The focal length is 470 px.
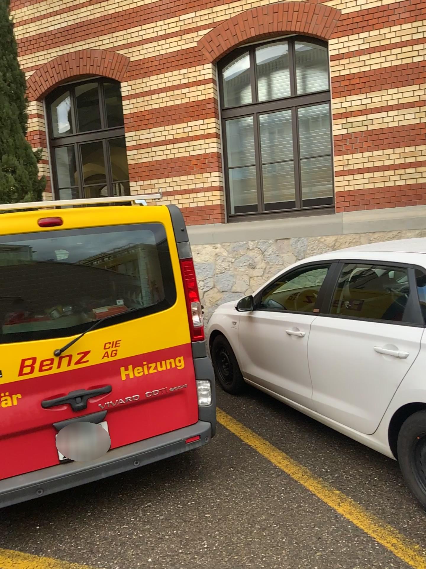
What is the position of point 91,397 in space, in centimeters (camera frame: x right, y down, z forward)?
(-72, 71, 281)

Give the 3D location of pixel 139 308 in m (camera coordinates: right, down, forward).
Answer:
(-0.45, 0.19, 2.91)

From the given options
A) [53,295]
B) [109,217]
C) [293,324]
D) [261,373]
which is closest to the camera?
[53,295]

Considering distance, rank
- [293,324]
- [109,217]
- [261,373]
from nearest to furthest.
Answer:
[109,217] → [293,324] → [261,373]

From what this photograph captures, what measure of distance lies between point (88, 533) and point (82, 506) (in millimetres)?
280

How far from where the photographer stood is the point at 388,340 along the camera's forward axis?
2.76m

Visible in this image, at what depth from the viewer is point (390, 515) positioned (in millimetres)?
2600

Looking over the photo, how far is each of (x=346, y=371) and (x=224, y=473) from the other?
1079mm

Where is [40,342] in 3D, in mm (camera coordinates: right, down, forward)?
(-982, 365, 2695)

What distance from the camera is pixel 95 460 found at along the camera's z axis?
278 cm

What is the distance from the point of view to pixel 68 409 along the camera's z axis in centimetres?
276

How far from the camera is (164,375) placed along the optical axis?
3.00 meters

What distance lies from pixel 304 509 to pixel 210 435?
1102mm

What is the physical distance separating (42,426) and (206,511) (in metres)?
1.08

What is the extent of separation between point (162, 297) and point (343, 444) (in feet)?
5.70

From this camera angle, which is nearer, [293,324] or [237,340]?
[293,324]

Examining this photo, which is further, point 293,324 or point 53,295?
point 293,324

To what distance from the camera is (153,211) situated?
3033mm

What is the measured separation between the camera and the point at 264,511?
8.97ft

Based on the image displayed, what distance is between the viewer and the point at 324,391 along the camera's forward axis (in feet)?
11.0

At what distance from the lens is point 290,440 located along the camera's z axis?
11.9 feet

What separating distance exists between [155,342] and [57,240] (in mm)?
855
